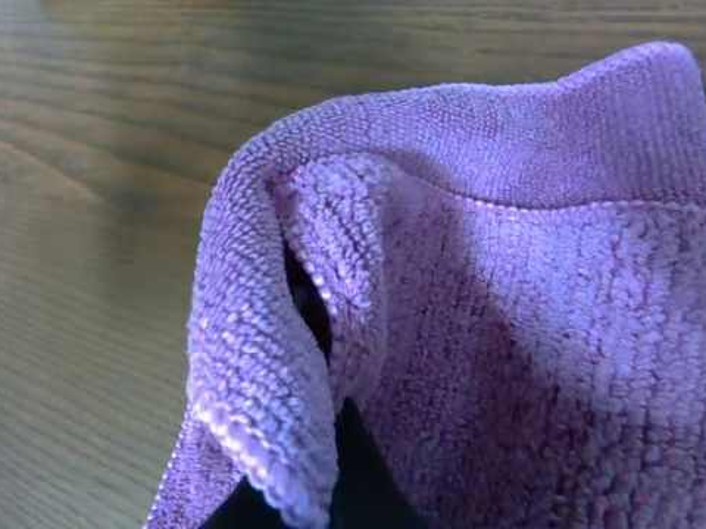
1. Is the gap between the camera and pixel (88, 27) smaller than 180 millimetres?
No
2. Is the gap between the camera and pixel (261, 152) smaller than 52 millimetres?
No
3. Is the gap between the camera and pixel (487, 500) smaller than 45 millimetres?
No
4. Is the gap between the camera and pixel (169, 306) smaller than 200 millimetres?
Yes
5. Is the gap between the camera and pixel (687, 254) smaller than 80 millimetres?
No
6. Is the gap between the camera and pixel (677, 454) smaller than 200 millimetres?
Yes
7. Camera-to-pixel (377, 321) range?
109 millimetres
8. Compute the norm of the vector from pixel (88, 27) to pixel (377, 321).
235 millimetres
